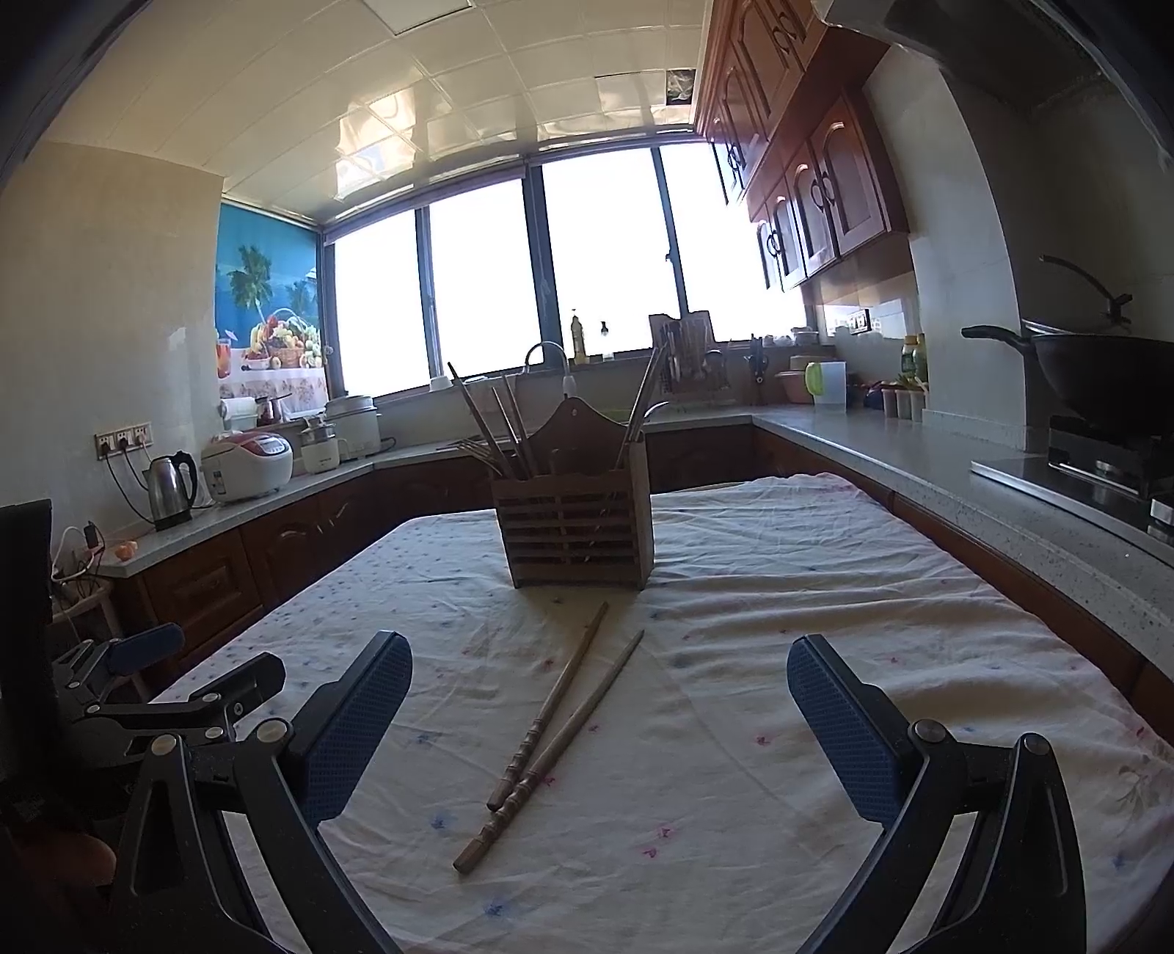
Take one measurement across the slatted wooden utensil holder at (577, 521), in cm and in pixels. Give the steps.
Actual span ≈ 19.5 cm
Edge pixels: (563, 401), (578, 583)
Apparent span = √((578 − 563)² + (583 − 401)²) = 183 px
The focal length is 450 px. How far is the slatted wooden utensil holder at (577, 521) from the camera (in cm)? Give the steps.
Depth = focal length × actual span ÷ apparent span = 450 × 19.5 ÷ 183 = 48.0 cm
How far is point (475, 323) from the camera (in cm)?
223.4
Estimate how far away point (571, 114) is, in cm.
159.2
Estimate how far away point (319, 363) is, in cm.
219.8
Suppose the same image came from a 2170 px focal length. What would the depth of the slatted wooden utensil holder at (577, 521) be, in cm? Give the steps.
Depth = focal length × actual span ÷ apparent span = 2170 × 19.5 ÷ 183 = 231.2 cm
